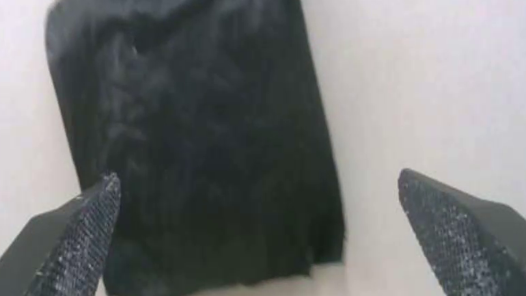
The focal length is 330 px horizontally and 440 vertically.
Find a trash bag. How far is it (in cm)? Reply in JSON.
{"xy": [180, 54], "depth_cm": 35.7}
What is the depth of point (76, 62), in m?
0.391
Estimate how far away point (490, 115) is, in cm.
33.8
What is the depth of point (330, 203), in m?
0.376
